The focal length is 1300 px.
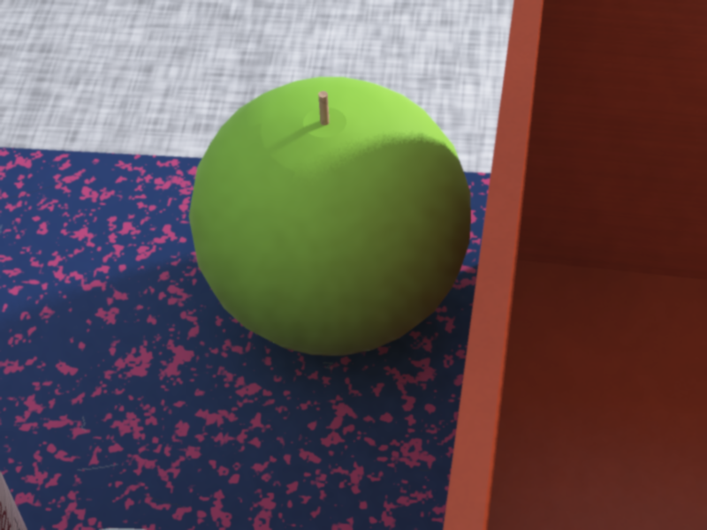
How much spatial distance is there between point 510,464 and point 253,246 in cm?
9.5

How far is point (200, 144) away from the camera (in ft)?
4.526

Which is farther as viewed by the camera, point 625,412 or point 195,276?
point 195,276

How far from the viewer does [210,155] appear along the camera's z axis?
364 millimetres

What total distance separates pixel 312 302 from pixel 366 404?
0.049 m

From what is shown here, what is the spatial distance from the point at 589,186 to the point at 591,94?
37 mm

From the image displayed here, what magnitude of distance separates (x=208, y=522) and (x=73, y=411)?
0.186 feet

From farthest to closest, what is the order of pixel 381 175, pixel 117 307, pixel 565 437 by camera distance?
pixel 117 307, pixel 565 437, pixel 381 175

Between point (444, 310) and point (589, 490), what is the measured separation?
0.076 m

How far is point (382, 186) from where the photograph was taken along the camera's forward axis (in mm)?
343

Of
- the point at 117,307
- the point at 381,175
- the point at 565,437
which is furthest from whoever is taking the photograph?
the point at 117,307

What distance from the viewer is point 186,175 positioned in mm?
445

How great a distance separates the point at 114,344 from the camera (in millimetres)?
399

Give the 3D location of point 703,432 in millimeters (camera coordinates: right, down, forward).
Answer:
(100, 48, 369)

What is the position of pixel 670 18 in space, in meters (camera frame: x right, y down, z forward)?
(0.081, -0.063, 0.331)

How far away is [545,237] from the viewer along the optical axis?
402 millimetres

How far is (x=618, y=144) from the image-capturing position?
1.205 feet

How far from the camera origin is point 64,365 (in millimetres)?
395

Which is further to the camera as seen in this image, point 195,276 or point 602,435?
point 195,276

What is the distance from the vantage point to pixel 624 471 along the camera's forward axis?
362 mm

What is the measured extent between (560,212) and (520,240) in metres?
0.018

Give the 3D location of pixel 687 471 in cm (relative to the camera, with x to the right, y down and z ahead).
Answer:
(9.3, 5.7, 36.1)
